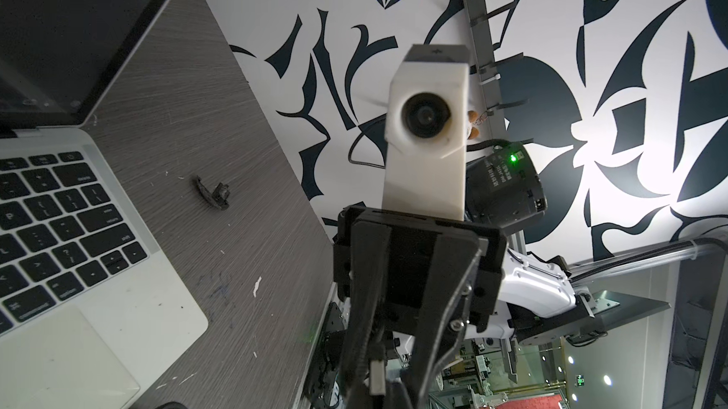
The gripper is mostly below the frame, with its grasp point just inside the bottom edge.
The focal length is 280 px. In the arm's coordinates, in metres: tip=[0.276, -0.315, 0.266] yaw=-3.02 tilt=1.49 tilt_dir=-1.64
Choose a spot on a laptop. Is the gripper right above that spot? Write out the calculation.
Laptop: pixel (84, 316)
Spot straight below the gripper: below the picture
Offset right in the picture ≈ -0.018 m
Offset up in the picture ≈ 0.097 m
Picture right, in the arm's axes = (cos(yaw), sin(yaw)) = (cos(-3.02), sin(-3.02)) = (-0.993, -0.121)
Picture up, in the arm's axes = (-sin(yaw), cos(yaw)) = (0.121, -0.993)
Move = offset right × picture right + offset up × picture up = -0.018 × (-0.993, -0.121) + 0.097 × (0.121, -0.993) = (0.030, -0.094) m
Target = tip + move = (0.276, -0.315) + (0.030, -0.094) = (0.306, -0.409) m
Length of the move = √(0.030² + (-0.094)²) = 0.099 m
Lined up (within 0.02 m)? 0.099 ≥ 0.02, so no
